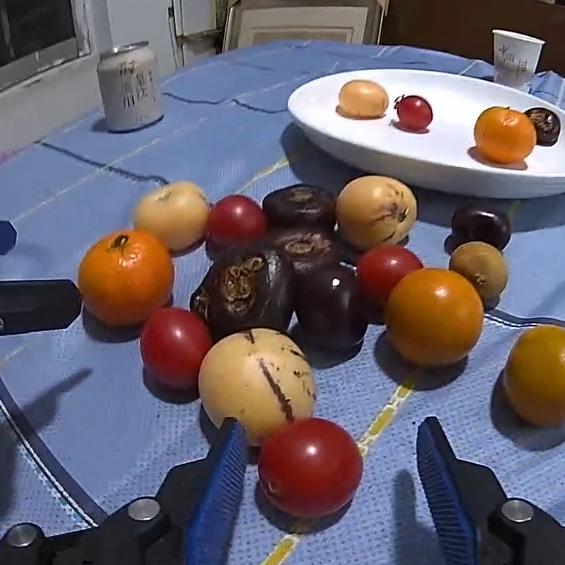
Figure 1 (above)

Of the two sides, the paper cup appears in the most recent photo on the right.
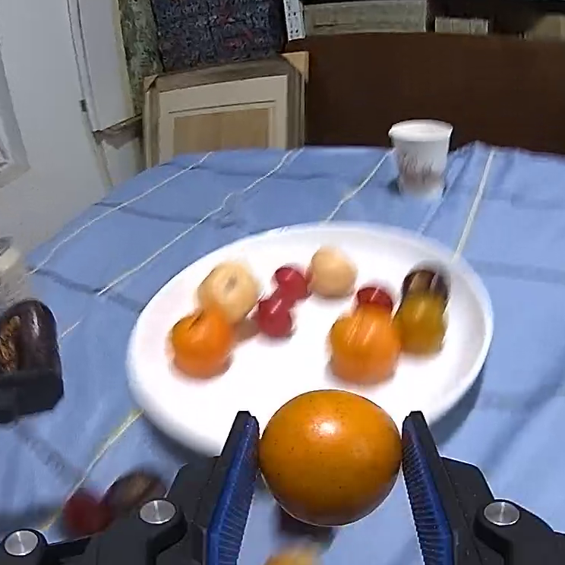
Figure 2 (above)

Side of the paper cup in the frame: right.
